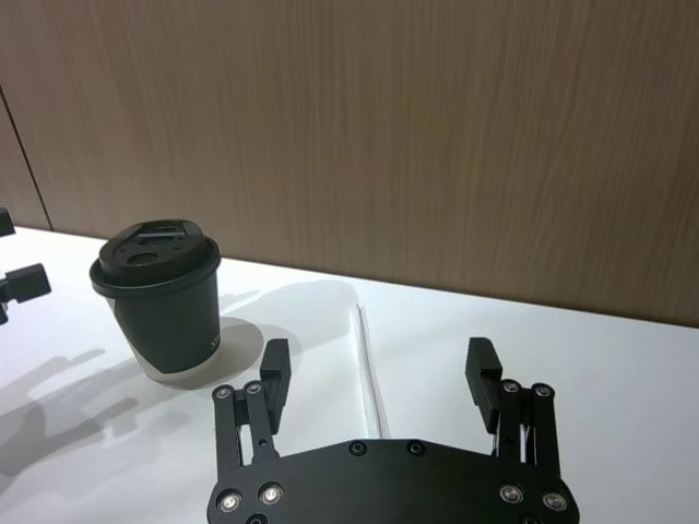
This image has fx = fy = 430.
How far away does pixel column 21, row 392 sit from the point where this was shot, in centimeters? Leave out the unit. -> 33.4
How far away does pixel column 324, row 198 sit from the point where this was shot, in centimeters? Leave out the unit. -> 43.4
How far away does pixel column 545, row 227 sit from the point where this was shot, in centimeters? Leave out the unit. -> 37.6
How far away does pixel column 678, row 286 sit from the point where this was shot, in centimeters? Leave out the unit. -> 36.6
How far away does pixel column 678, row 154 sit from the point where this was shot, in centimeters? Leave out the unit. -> 31.3
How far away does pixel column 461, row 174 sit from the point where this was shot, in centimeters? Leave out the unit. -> 37.6
